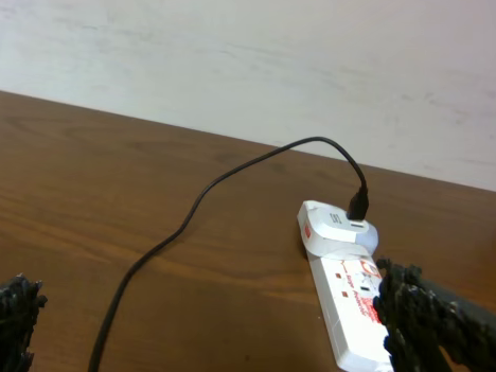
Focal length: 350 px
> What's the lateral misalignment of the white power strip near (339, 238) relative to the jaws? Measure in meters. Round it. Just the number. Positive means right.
+0.13
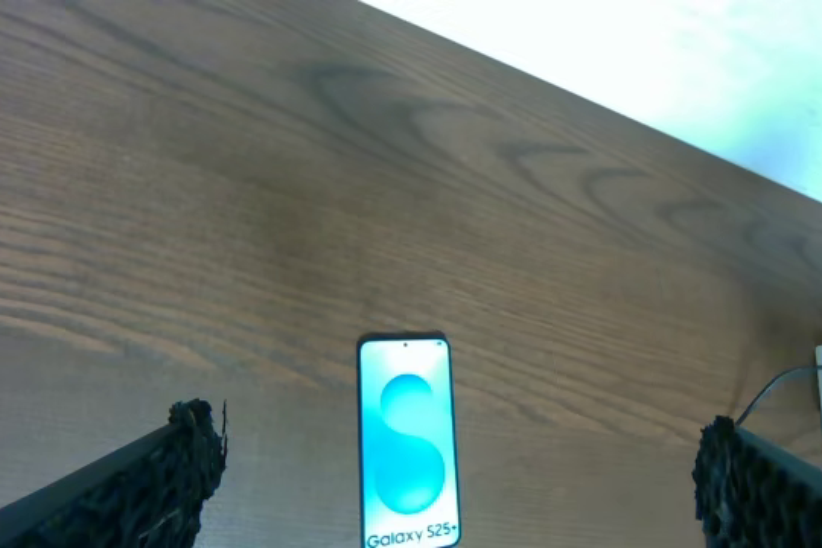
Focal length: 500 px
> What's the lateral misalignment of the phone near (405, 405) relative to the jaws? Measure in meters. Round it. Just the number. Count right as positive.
-0.04
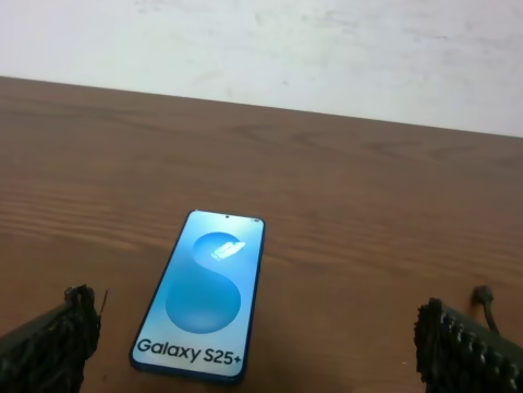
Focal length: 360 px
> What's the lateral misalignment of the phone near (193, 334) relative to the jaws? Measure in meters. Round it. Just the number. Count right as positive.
-0.04
